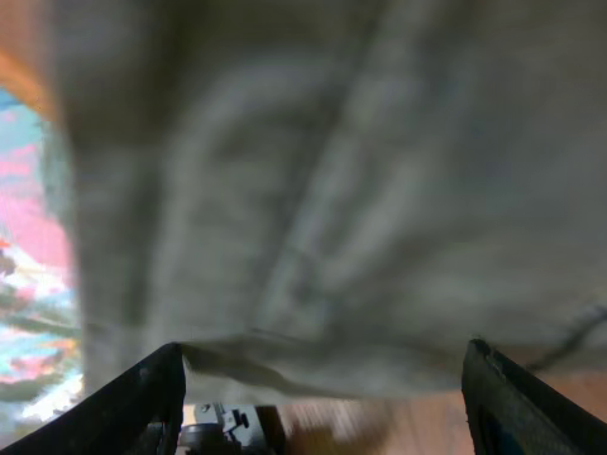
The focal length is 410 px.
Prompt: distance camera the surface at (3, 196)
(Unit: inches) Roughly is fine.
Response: approx. 28 inches

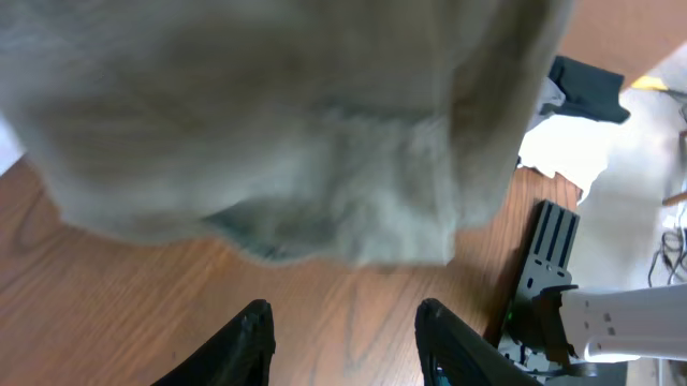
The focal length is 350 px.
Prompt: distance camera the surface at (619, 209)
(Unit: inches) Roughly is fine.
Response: approx. 56 inches

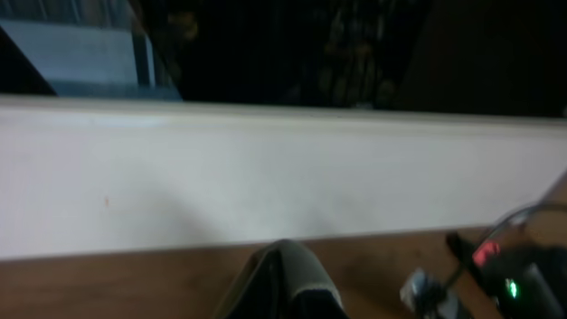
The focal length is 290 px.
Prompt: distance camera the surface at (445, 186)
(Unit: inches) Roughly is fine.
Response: approx. 32 inches

